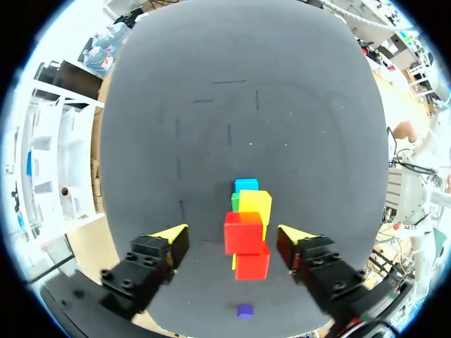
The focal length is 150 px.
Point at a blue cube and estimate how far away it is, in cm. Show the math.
Location: (242, 183)
Opposite edges: (234, 186), (258, 184)
Size in the image = sqrt((258 - 234)**2 + (186 - 184)**2) = 24 px
Real size ~ 3.1 cm
Distance from the camera = focal length * real size / size in the image = 150 * 3.1 / 24 = 19.4 cm
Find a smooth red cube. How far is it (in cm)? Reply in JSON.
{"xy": [243, 227], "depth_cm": 10.8}
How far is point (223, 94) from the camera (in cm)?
21.6
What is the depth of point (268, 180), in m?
0.223
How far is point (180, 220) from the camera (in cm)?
23.5
